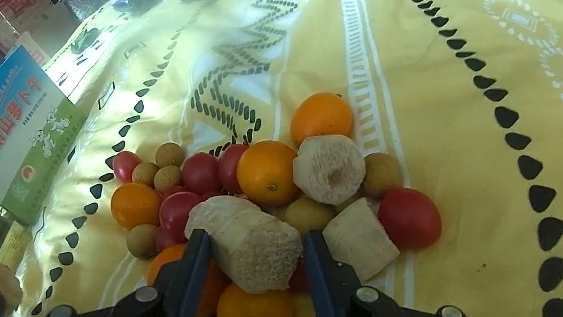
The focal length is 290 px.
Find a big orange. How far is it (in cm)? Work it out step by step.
Position in the image: (324, 113)
Edges: (290, 123), (351, 110)
Apparent size = sqrt((351 - 290)**2 + (123 - 110)**2) = 62 px
Physical size ~ 3.7 cm
Depth = focal length * physical size / apparent size = 290 * 3.7 / 62 = 17.3 cm
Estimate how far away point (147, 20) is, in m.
0.531
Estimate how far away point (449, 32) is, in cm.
18.1
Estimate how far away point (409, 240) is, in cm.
11.1
